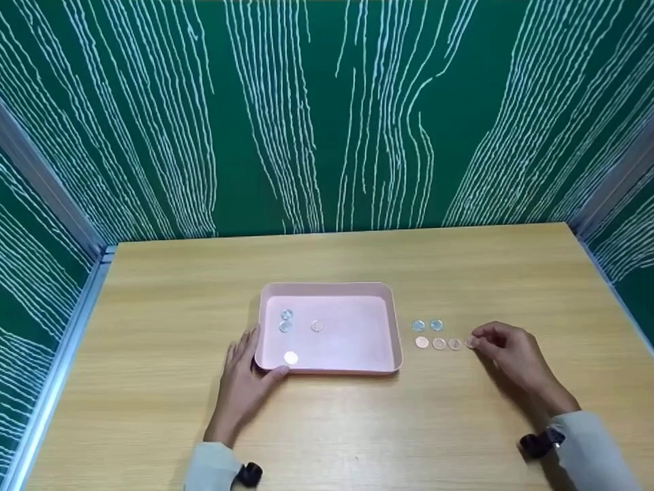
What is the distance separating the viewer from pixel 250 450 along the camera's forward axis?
1.904 ft

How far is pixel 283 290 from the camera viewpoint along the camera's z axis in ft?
2.49

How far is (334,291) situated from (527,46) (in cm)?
52.8

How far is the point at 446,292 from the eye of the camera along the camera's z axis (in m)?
0.76

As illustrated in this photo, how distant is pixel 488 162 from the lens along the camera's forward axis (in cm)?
78.0

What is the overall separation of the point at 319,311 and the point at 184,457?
0.35 meters

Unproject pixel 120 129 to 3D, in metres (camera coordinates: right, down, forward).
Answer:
(-0.390, -0.218, 0.641)

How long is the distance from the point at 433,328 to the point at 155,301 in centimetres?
58.3

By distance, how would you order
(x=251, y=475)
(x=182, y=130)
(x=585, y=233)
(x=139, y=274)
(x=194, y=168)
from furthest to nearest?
(x=585, y=233), (x=139, y=274), (x=194, y=168), (x=182, y=130), (x=251, y=475)

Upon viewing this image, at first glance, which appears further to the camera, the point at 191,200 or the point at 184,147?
the point at 191,200

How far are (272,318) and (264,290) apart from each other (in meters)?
0.06

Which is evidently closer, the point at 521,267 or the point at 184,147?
the point at 184,147

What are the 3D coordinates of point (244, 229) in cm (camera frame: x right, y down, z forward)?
(-21.1, -4.0, 89.1)

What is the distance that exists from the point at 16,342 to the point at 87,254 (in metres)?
0.29

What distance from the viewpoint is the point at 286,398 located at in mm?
640

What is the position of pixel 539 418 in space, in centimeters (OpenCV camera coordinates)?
(35.1, 28.6, 63.8)

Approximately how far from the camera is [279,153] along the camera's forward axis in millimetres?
712

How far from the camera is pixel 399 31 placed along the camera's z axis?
1.835 ft

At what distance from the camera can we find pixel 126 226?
0.85 metres

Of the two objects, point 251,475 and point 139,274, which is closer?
point 251,475

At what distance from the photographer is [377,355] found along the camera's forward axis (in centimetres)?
69.2

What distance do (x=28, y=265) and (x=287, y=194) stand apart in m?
0.55

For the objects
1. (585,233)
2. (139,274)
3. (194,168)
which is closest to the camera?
(194,168)
